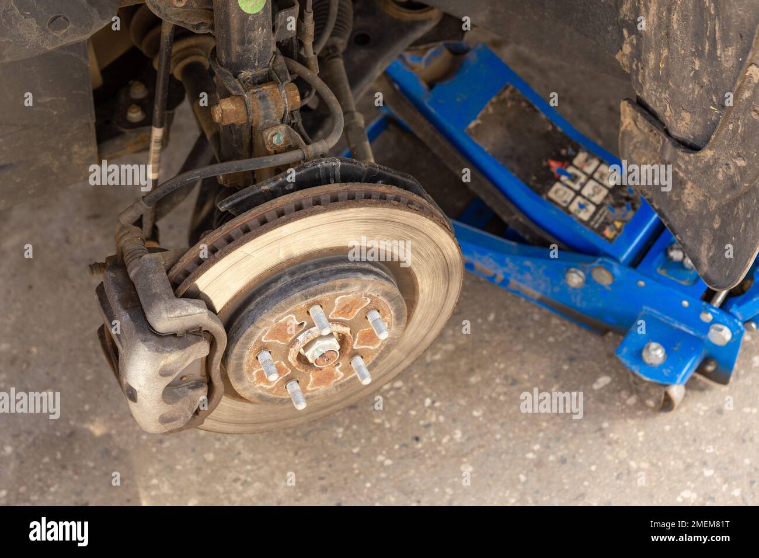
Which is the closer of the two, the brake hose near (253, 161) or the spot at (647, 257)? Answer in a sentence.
It looks like the brake hose near (253, 161) is nearer.
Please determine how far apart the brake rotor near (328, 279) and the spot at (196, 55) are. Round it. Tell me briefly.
0.3m or so.
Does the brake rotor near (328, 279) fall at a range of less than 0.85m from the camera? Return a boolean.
False
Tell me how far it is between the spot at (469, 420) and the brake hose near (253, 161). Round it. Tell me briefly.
About 0.5m apart.
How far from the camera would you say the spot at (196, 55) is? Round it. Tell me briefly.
Approximately 1.4m.
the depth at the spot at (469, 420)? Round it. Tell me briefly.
Estimated at 1.7m.
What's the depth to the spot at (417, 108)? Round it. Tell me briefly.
Roughly 1.7m from the viewpoint.
